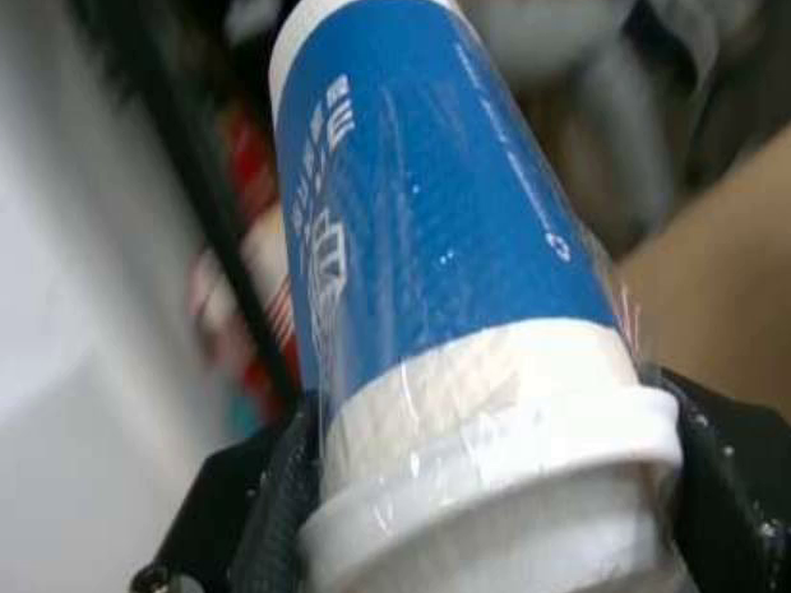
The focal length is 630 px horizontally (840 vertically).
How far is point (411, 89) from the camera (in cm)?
13.9
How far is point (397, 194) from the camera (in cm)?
12.5
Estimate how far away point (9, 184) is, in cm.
34.8
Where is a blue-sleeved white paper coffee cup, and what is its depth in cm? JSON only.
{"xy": [494, 431], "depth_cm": 9.3}
